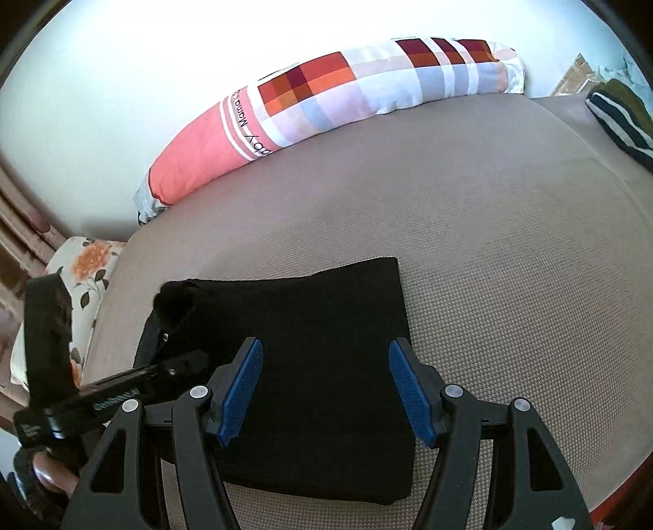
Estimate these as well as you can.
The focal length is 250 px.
* **more remote of the spot at x=234, y=197 and the spot at x=345, y=394:** the spot at x=234, y=197
* **the spot at x=447, y=215 distance from lens:** 233 millimetres
* **measured depth of the spot at x=399, y=294:** 201 millimetres
* **deeper object, the spot at x=240, y=261 vs the spot at x=133, y=262:** the spot at x=133, y=262
* **the spot at x=489, y=429 depth estimate:** 59 millimetres
* **3D distance between the spot at x=240, y=261 and the spot at x=447, y=215:** 256 millimetres
